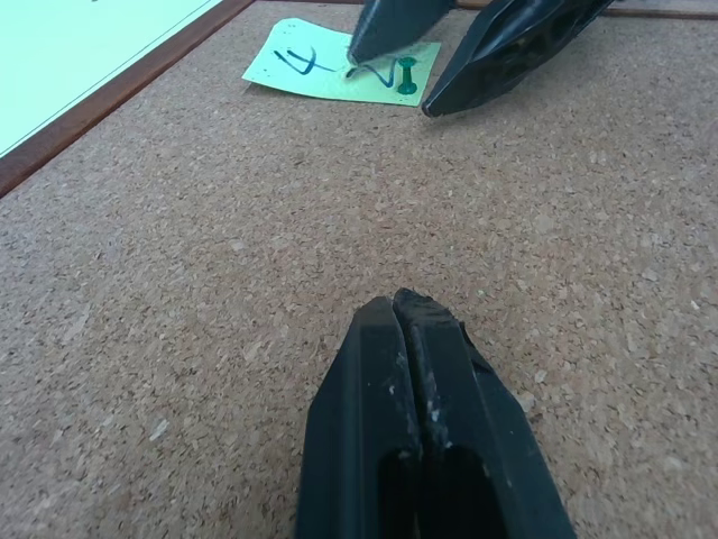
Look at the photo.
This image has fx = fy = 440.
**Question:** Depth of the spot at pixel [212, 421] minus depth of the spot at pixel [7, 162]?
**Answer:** -3in

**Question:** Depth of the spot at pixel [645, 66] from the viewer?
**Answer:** 6in

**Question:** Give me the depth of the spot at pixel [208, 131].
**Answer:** 7in

